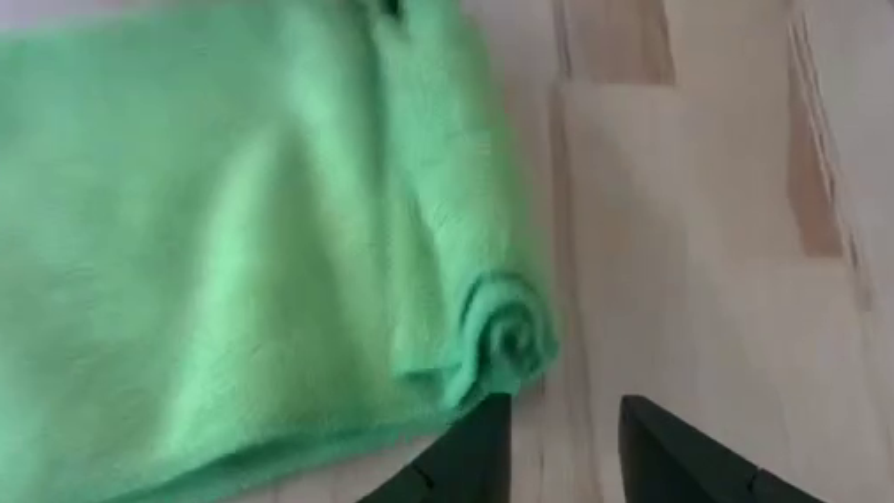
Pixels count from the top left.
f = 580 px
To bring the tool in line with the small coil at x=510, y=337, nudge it left.
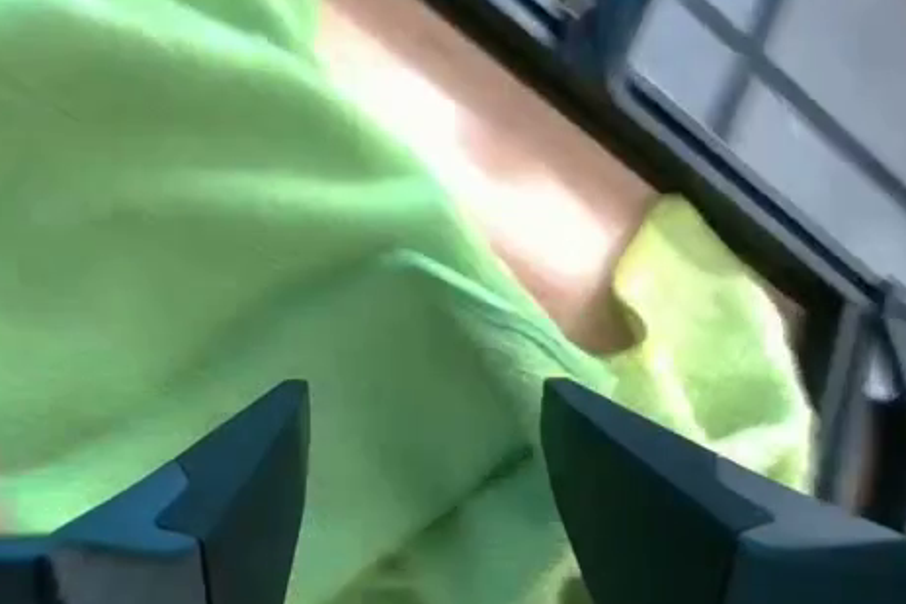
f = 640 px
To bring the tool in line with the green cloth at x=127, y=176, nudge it left.
